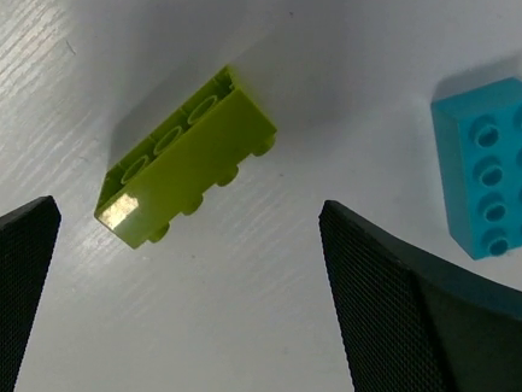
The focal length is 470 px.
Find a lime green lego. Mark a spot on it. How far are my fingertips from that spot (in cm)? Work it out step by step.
Where the fingertips would meet: at (186, 207), depth ≈ 14.9 cm
Lime green lego: at (192, 153), depth ≈ 14.1 cm
Forward = object depth − fingertip depth = 14.1 − 14.9 = -0.8 cm
Right of the fingertips ≈ 0.2 cm
Down from the fingertips ≈ -1.7 cm
Distance = √(forward² + right² + down²) = √((-0.8)² + 0.2² + (-1.7)²) = 1.9 cm
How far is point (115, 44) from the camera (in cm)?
15.8
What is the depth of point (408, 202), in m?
0.188
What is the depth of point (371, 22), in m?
0.158
